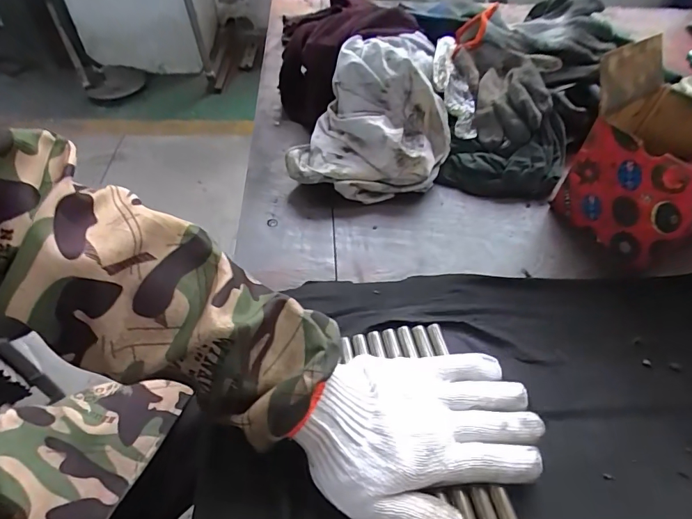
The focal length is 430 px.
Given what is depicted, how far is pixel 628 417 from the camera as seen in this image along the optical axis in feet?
1.165

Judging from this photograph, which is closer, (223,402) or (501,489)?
(223,402)

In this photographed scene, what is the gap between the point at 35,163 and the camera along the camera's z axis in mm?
241

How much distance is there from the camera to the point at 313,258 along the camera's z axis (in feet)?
1.473

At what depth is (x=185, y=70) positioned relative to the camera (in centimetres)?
171.5

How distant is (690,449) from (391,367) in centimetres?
24.8

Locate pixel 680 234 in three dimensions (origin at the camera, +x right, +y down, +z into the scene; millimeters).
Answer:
(320, -24, 410)

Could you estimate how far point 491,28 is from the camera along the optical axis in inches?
24.57

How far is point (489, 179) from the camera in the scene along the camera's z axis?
0.528 metres

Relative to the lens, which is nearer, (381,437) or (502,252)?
(381,437)

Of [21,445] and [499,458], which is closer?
[499,458]

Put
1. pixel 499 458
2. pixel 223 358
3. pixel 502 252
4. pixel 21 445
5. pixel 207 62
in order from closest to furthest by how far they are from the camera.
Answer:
pixel 223 358 → pixel 499 458 → pixel 21 445 → pixel 502 252 → pixel 207 62

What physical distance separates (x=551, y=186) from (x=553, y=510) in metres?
0.367

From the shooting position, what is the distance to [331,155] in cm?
50.6

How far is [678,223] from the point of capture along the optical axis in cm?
40.7

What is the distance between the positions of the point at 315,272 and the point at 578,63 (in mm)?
486

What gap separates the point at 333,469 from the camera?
0.275 meters

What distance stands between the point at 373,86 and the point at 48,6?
1.748 meters

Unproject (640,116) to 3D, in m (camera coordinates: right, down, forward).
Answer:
(0.340, -0.165, 0.495)

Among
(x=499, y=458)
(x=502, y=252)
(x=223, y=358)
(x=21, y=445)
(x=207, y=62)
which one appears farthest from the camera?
(x=207, y=62)

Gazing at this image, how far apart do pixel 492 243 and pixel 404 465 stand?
286 millimetres

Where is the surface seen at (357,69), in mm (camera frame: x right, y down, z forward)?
(13, -222, 501)

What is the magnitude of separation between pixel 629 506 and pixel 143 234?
15.14 inches
